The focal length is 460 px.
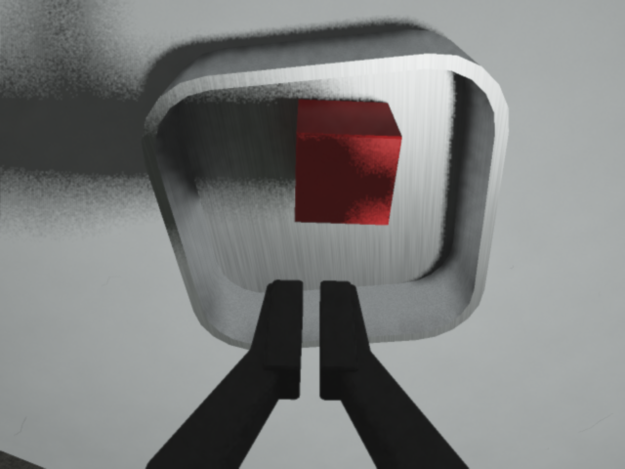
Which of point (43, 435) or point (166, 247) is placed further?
point (43, 435)

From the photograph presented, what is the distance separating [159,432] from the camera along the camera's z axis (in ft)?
1.111

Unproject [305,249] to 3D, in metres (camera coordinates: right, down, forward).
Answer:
(-0.004, 0.008, 0.242)

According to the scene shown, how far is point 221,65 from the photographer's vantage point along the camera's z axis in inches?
6.45

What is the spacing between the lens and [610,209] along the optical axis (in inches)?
9.13

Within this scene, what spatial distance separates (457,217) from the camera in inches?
8.92

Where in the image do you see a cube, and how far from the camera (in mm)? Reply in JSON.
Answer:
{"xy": [346, 162], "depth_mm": 171}

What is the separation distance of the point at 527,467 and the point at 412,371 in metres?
0.157

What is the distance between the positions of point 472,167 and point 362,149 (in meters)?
0.057

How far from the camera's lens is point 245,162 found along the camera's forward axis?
0.213 meters

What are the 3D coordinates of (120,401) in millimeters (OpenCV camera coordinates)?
(-132, 114, 318)

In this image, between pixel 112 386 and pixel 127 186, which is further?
pixel 112 386

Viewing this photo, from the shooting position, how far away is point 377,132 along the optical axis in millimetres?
169

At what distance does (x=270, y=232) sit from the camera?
23.5cm

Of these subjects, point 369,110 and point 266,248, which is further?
point 266,248

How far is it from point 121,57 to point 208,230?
0.087 metres

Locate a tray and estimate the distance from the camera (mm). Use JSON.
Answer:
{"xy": [250, 173], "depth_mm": 216}

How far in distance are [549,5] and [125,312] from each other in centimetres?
25.9

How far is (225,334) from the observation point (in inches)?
8.82
